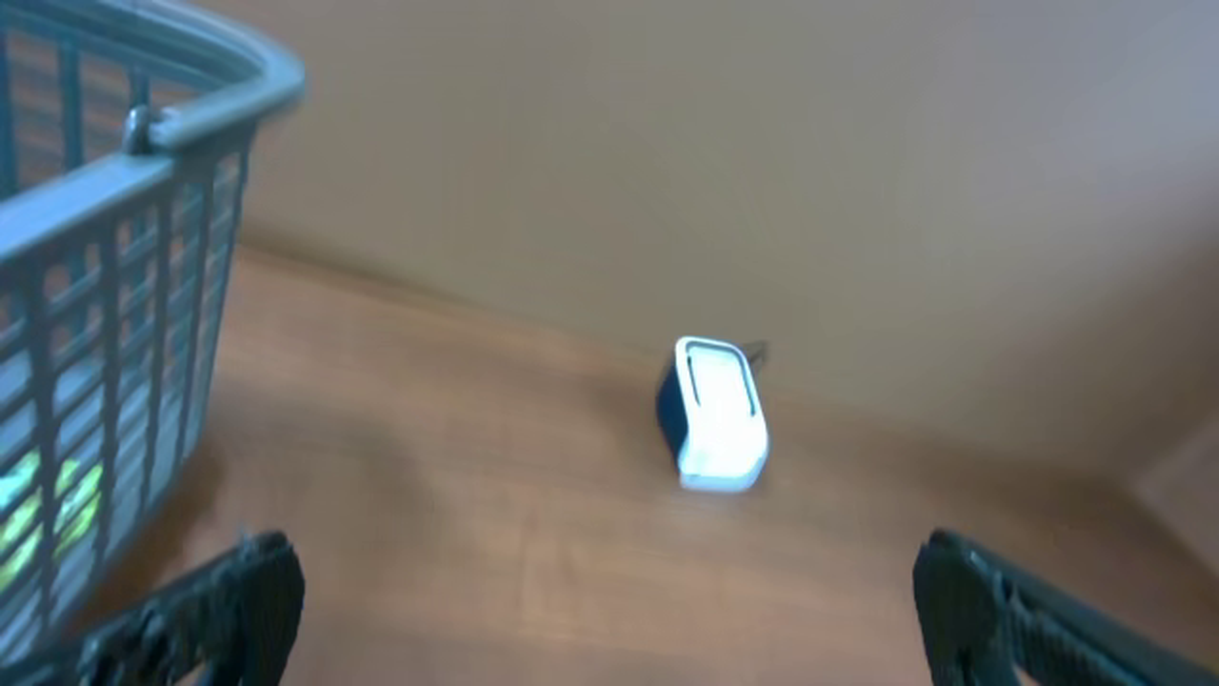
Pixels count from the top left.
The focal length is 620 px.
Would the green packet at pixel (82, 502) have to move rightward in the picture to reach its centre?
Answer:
yes
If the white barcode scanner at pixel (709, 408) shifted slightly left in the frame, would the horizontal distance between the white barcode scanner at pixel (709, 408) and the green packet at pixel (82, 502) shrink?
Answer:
yes
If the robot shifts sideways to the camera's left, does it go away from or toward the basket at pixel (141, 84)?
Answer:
toward
